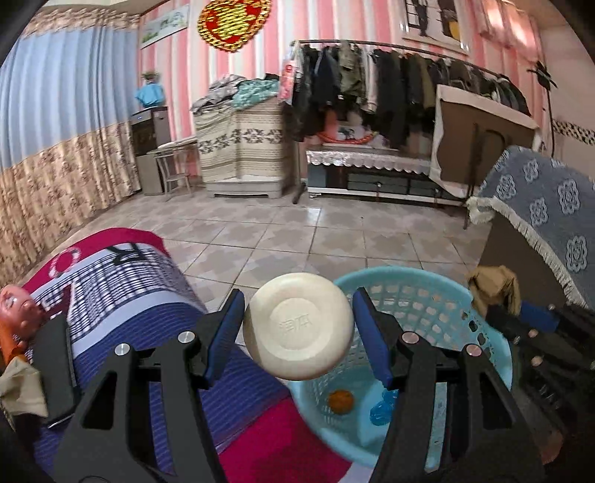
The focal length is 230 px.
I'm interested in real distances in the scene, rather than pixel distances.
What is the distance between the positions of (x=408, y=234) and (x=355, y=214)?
1.378ft

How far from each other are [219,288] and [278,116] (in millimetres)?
1321

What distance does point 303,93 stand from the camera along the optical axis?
1385 millimetres

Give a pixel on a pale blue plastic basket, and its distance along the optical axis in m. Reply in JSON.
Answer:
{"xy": [420, 297], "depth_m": 0.284}

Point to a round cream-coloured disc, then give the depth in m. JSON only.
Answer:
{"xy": [299, 327], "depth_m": 0.102}

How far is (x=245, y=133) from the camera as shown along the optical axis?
1.662 metres

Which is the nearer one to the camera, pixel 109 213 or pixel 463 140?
pixel 463 140

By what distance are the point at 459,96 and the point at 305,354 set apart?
1778mm

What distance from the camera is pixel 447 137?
119.7 cm

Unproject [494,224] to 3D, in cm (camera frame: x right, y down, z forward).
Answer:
(65.8, -3.9, 55.9)

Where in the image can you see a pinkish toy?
(15,305)

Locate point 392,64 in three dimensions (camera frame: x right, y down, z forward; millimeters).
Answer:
(684, -1235, 1203)

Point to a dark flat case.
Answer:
(54, 368)

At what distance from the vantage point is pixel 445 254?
3.759ft

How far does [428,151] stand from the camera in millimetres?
1785

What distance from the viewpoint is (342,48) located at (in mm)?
1211

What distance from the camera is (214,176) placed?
1.893m

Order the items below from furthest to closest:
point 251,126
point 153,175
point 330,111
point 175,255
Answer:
point 153,175 → point 330,111 → point 251,126 → point 175,255

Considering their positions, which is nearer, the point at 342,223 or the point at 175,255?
the point at 175,255

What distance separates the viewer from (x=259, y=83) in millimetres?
1539

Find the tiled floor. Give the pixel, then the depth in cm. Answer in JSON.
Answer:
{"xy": [298, 238], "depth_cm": 136.3}

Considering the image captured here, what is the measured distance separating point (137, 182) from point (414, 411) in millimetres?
3119

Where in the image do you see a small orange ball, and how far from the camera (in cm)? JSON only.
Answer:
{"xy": [340, 401], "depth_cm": 31.0}
